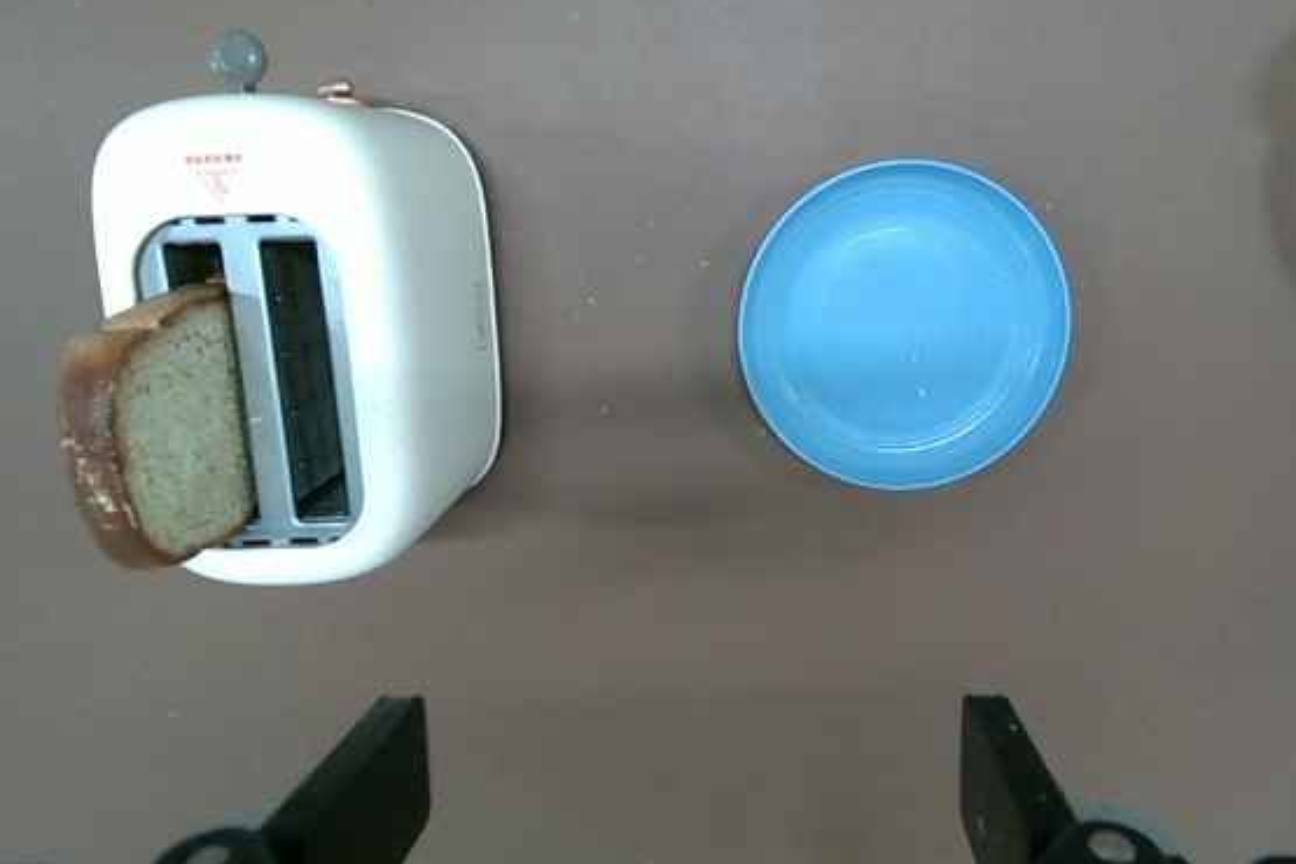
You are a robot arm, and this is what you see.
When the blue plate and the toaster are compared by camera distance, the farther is the blue plate.
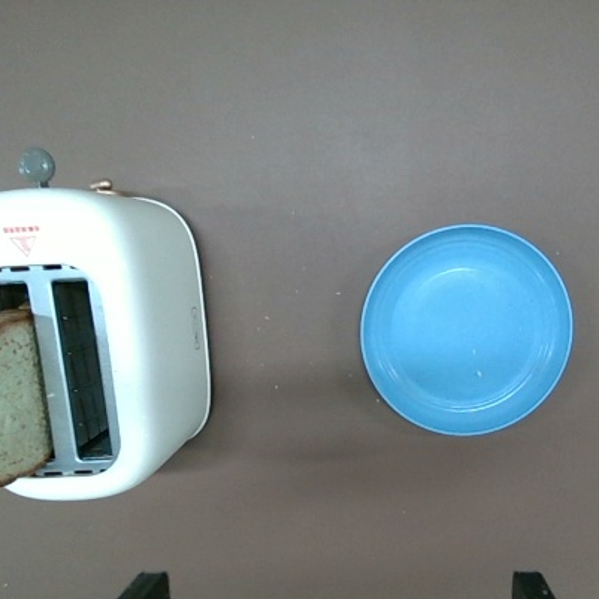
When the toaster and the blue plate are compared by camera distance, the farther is the blue plate.
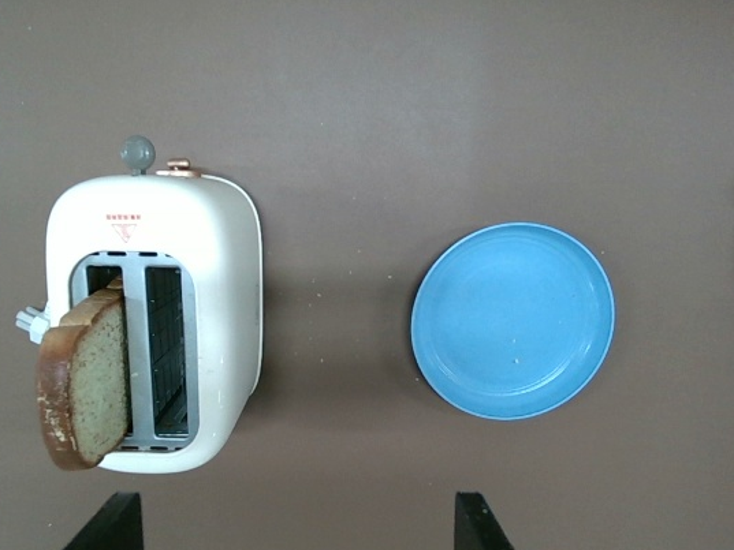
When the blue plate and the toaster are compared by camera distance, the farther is the blue plate.
